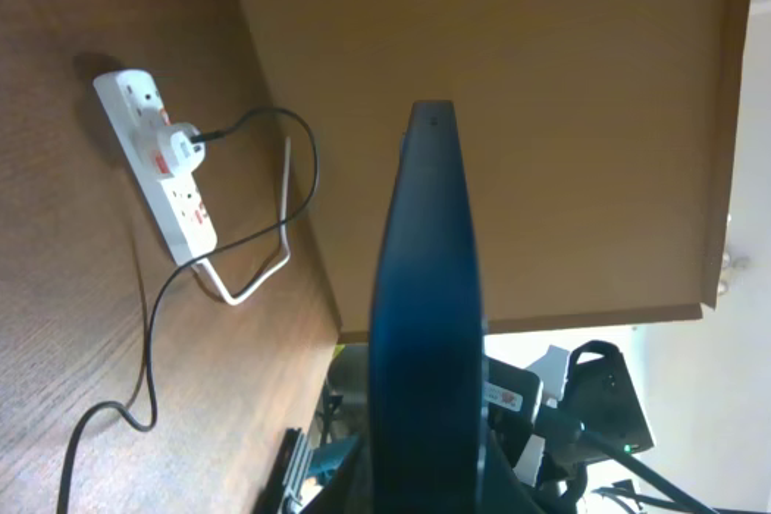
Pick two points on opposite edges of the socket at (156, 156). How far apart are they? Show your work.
True span ≈ 19.9 cm
Endpoints: (118, 72), (201, 254)
Span in the image = sqrt((201 - 118)^2 + (254 - 72)^2) = 200 px
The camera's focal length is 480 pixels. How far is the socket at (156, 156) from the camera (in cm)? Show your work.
Distance = focal length * true span / span in the image = 480 * 19.9 / 200 = 47.8 cm
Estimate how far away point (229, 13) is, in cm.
74.6
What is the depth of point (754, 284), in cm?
279.0
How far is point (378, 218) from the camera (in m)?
0.959
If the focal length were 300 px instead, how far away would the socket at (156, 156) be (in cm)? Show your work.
Distance = focal length * true span / span in the image = 300 * 19.9 / 200 = 29.9 cm
